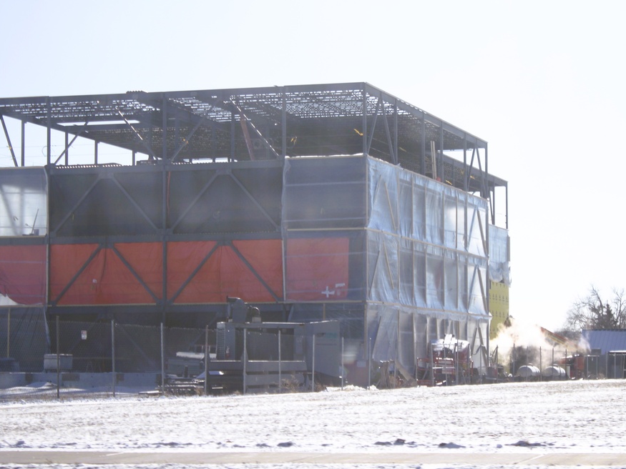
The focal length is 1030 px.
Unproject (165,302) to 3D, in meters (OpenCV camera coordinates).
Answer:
(-7.73, 3.58, 53.97)

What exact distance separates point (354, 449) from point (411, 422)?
18.4 feet

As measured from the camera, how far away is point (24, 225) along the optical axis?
55998mm

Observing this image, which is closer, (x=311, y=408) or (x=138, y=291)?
(x=311, y=408)

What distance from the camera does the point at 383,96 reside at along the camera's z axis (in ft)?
178

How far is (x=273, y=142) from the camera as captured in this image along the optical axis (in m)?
64.1

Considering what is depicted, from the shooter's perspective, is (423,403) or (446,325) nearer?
(423,403)

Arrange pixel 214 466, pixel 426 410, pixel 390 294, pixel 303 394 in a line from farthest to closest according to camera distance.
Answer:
pixel 390 294, pixel 303 394, pixel 426 410, pixel 214 466

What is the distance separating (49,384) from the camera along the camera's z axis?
39.4m

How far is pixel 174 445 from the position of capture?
49.1 feet

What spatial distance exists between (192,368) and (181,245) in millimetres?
13745

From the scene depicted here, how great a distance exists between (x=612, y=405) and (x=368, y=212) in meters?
27.1

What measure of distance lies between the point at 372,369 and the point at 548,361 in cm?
3142

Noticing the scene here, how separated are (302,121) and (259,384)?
2766 cm

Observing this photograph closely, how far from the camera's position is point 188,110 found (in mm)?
58340

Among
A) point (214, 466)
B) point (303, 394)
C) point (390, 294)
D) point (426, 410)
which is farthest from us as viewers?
point (390, 294)

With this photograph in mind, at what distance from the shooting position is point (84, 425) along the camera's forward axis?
63.7 feet

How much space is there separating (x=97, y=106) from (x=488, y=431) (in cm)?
4285

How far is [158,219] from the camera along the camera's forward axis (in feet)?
181

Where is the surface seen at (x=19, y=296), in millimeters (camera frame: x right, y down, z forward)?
(-15811, 3336, 55499)

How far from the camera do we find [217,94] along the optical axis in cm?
5402

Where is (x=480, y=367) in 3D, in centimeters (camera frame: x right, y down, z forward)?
(1026, 813, 6299)

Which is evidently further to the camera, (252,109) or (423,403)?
(252,109)
